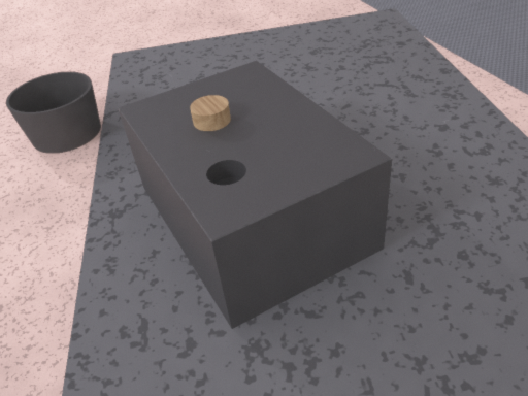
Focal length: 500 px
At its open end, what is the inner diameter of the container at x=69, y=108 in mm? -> 64
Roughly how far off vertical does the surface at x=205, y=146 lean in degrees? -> 90
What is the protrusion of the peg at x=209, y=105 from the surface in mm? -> 11
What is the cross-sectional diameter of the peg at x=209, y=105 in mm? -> 23
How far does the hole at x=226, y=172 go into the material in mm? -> 12
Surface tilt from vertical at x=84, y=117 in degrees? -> 7
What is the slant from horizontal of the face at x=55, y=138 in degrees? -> 83
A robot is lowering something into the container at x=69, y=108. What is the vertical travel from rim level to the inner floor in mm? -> 36
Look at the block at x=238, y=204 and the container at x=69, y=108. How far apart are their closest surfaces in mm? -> 84
